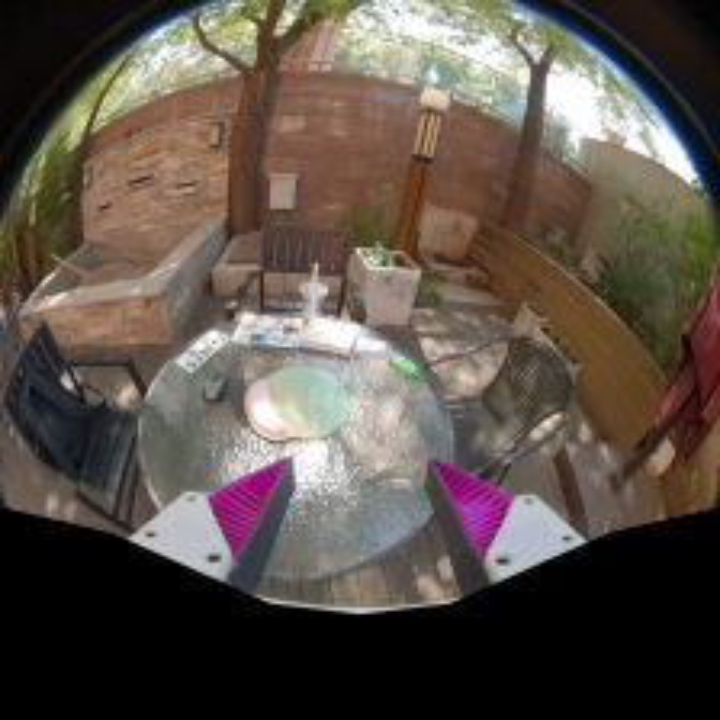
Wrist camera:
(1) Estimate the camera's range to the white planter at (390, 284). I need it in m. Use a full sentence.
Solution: The white planter at (390, 284) sits 2.03 metres from the camera.
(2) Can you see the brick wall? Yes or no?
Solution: Yes
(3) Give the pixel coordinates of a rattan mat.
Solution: I don't see any rattan mat in this image.
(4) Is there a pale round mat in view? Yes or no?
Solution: Yes
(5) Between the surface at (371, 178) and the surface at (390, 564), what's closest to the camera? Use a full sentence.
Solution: Between the surface at (371, 178) and the surface at (390, 564), the one that comes first in depth is the surface at (390, 564).
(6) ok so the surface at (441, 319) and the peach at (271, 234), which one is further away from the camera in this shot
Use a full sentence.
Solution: I can't find the peach in this picture.
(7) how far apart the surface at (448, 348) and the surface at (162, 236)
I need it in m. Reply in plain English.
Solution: Straight-line distance, the surface at (448, 348) to the surface at (162, 236): 3.62 metres.
